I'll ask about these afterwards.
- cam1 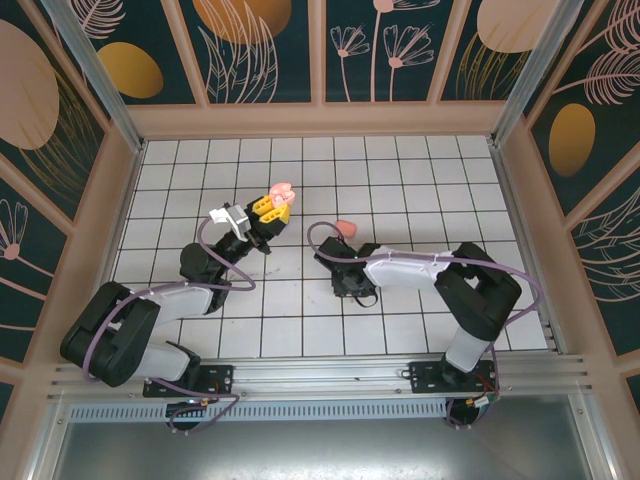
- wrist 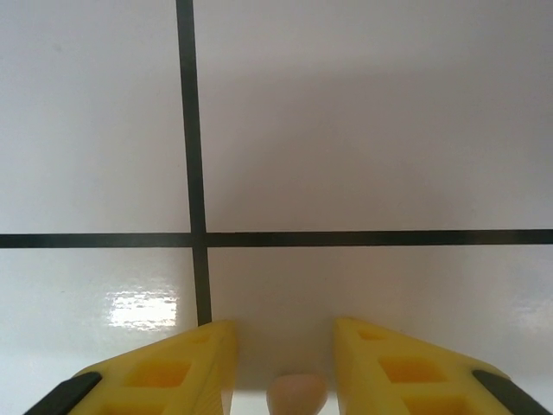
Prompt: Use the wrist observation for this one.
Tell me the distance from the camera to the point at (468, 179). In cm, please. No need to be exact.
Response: About 8 cm.

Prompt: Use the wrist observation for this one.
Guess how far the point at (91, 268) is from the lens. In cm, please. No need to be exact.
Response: About 9 cm.

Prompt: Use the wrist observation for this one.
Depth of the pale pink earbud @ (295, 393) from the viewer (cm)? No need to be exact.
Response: About 9 cm.

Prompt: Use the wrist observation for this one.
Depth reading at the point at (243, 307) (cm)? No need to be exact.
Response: About 9 cm.

